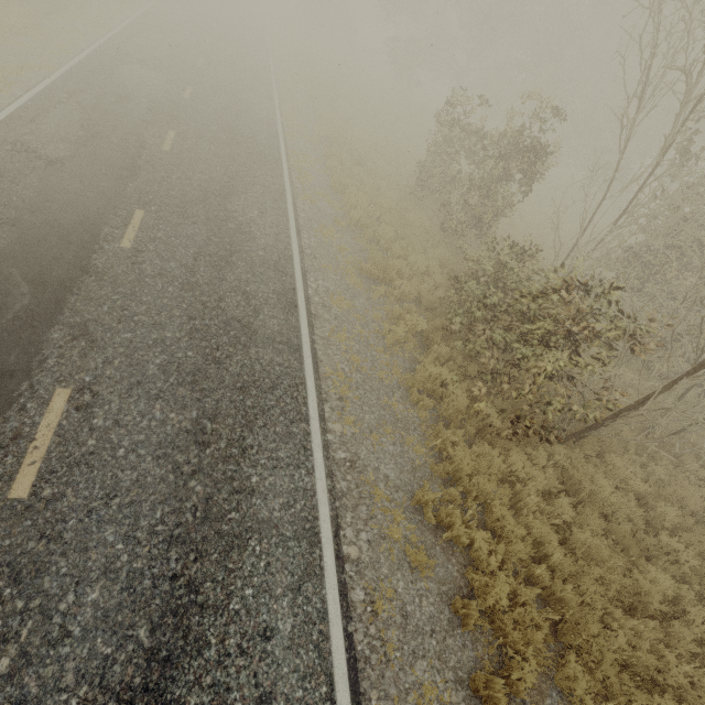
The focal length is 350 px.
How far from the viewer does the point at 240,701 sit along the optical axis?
359cm

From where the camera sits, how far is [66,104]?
10.2 metres

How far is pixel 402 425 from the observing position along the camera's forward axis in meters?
6.95

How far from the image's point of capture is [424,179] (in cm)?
1434

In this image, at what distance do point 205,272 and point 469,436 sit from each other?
6589 mm

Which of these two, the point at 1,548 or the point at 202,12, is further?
the point at 202,12

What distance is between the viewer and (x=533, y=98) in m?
10.1

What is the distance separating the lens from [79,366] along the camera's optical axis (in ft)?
17.1

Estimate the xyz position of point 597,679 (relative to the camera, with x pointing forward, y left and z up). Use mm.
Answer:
(5035, -3501, -4665)

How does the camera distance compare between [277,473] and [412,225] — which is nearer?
[277,473]

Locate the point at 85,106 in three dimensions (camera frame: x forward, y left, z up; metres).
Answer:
(10.47, 7.93, 7.31)

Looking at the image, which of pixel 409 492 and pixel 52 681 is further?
pixel 409 492

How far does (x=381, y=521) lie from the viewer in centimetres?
554

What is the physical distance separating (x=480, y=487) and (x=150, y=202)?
9.52m

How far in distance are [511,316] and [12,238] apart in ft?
32.2

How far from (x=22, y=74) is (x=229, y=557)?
15472mm

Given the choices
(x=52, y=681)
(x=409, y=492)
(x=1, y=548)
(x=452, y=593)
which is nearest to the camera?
(x=52, y=681)

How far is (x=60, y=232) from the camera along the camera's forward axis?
6812 mm

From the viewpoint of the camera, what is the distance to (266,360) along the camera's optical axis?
21.6 feet

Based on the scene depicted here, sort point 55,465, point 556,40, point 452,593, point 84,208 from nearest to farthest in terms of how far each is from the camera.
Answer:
1. point 55,465
2. point 452,593
3. point 84,208
4. point 556,40

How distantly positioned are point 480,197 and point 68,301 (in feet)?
37.4

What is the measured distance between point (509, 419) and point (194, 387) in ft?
19.8
